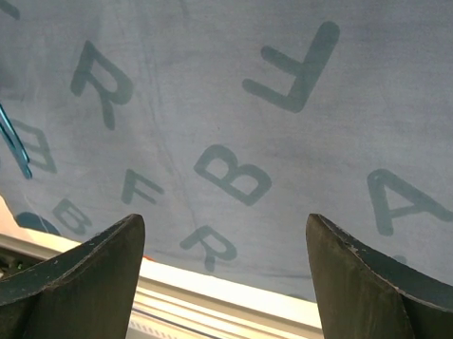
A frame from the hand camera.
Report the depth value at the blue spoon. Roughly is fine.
37cm
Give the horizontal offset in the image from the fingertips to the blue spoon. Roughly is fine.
left by 21cm
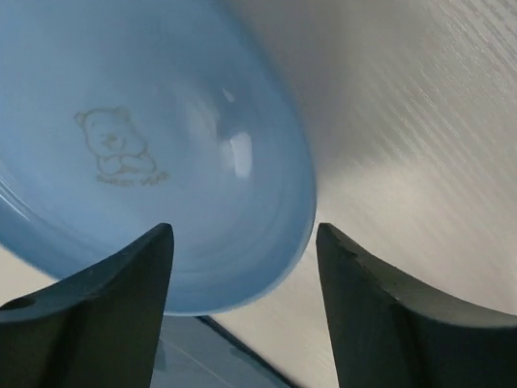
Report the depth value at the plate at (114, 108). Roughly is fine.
18cm
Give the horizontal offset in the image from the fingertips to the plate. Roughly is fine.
left by 6cm
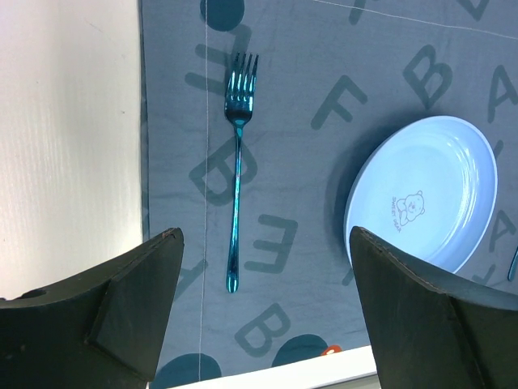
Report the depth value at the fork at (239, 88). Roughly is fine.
26cm
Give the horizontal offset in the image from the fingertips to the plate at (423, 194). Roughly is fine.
right by 18cm
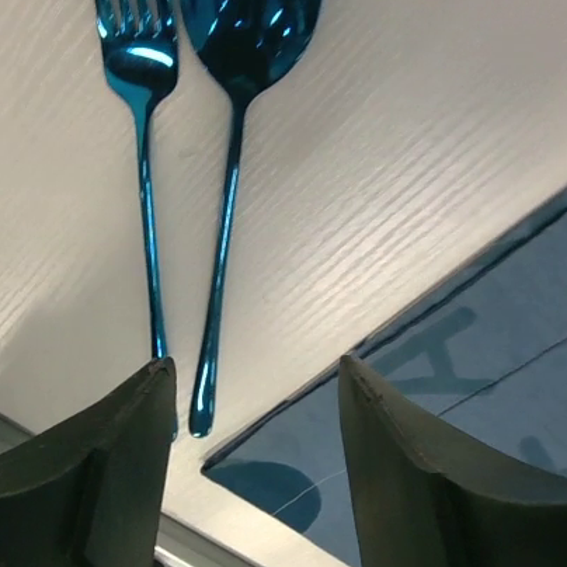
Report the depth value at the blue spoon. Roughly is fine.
16cm
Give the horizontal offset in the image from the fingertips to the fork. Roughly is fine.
left by 4cm
